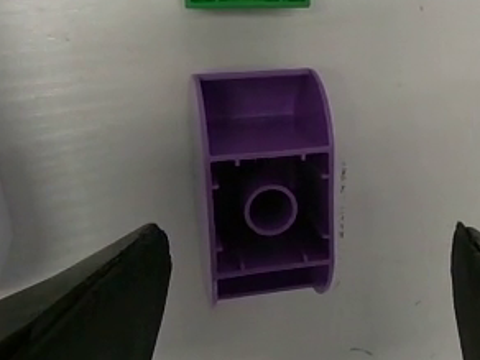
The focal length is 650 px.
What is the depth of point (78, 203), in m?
0.185
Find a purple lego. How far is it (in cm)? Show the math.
Position in the image: (263, 119)
Endpoints: (260, 70), (278, 290)
Size in the image = √((278 − 260)² + (290 − 70)²) = 221 px
Physical size ≈ 5.9 cm
Depth = focal length × physical size / size in the image = 650 × 5.9 / 221 = 17.4 cm
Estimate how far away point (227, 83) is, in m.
0.166
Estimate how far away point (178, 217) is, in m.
0.196
